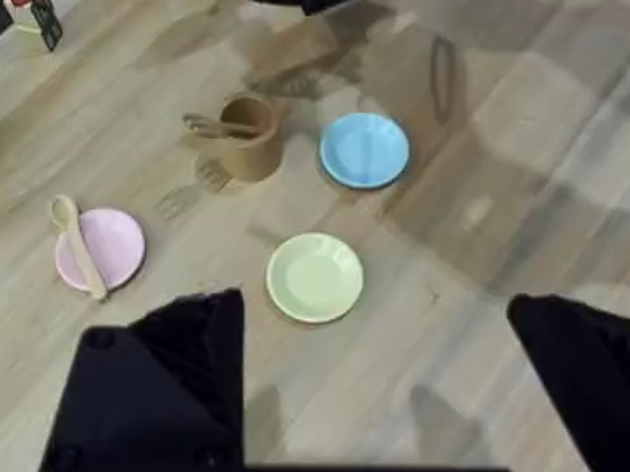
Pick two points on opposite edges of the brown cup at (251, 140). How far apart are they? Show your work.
Actual size: about 7.5 cm
Endpoints: (251, 94), (251, 181)
Size in pixels = 181 - 94 = 87 px
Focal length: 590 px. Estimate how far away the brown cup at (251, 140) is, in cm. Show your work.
Distance from the camera = focal length * actual size / size in pixels = 590 * 7.5 / 87 = 50.9 cm
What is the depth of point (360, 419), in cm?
45.4
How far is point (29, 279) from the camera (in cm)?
52.2
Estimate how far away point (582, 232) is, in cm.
49.6
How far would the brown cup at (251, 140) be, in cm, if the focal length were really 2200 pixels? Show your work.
Distance from the camera = focal length * actual size / size in pixels = 2200 * 7.5 / 87 = 189.7 cm
